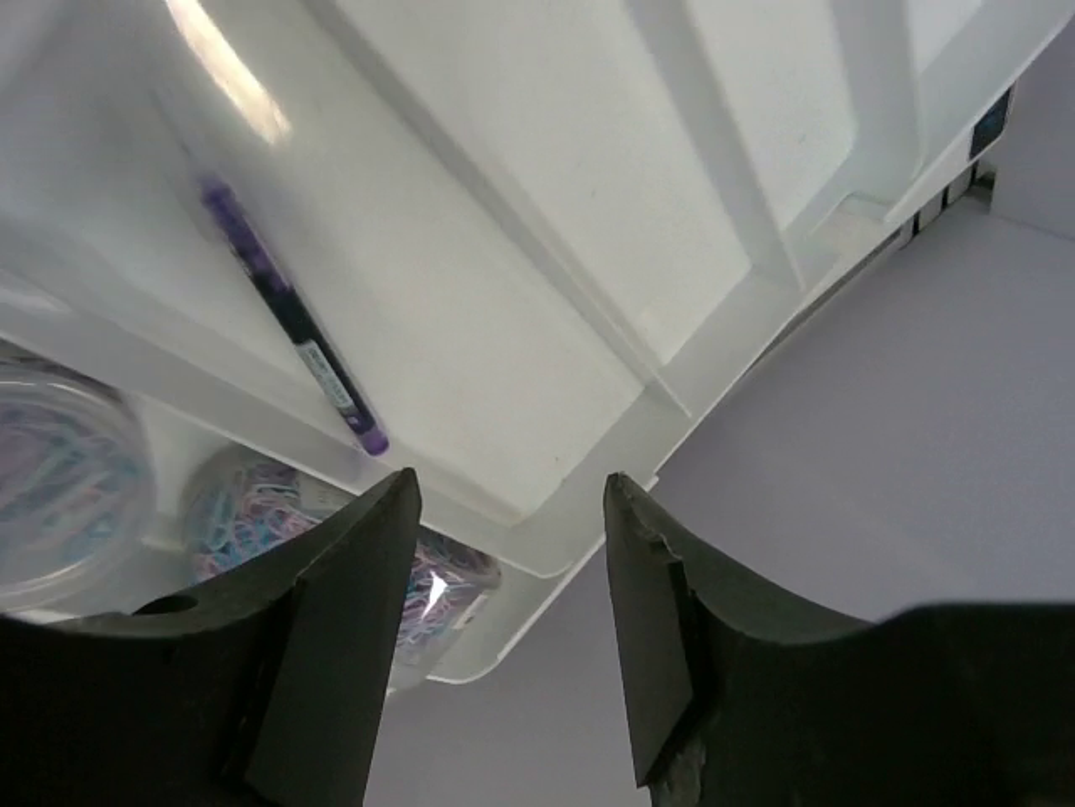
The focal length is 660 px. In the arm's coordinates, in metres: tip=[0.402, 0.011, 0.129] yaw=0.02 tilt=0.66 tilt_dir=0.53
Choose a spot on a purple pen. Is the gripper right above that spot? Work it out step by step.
Purple pen: pixel (289, 320)
Going straight down, the gripper lands at: (346, 318)
Offset right in the image ≈ -0.019 m
Offset up in the image ≈ 0.006 m
Image right, in the arm's axes = (cos(yaw), sin(yaw)) = (cos(0.02), sin(0.02)) = (1.000, 0.020)
Image up, in the arm's axes = (-sin(yaw), cos(yaw)) = (-0.020, 1.000)
Move = offset right * image right + offset up * image up = -0.019 * (1.000, 0.020) + 0.006 * (-0.020, 1.000) = (-0.019, 0.006) m
Target = tip + move = (0.402, 0.011) + (-0.019, 0.006) = (0.383, 0.017) m
Distance to move = sqrt((-0.019)^2 + 0.006^2) = 0.01992 m
Lined up (within 0.02 m)? 0.01992 < 0.02, so yes
